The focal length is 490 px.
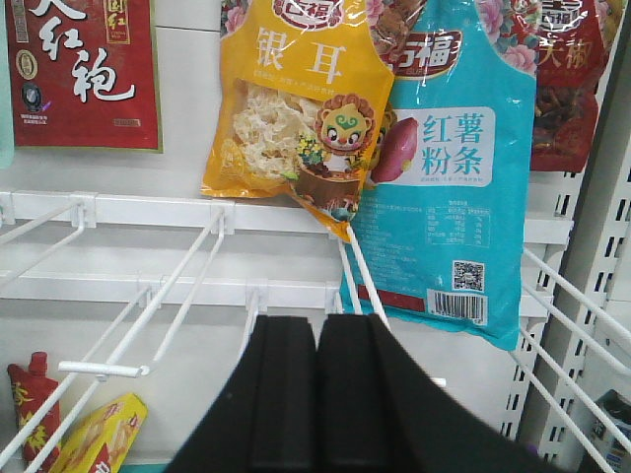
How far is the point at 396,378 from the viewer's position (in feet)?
0.29

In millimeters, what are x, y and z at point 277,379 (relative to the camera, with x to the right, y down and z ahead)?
(-7, 30, 92)

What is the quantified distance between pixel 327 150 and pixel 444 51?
0.13 metres

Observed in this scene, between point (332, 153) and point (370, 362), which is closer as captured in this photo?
point (370, 362)

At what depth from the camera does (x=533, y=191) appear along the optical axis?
580 mm

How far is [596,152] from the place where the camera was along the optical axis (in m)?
0.61

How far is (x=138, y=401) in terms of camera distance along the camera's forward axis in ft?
2.09

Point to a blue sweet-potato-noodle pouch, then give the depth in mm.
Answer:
(449,177), 447 mm

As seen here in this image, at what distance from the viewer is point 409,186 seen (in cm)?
45.8

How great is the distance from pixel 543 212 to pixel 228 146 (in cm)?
38.0

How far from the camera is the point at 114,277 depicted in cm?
56.6

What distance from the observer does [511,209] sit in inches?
16.89

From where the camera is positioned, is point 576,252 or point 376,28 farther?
point 576,252

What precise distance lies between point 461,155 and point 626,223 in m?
0.30

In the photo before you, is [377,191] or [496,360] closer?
[377,191]

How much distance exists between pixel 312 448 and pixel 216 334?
0.57 meters

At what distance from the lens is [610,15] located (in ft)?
1.52

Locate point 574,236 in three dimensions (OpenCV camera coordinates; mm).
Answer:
(344, 21, 650)
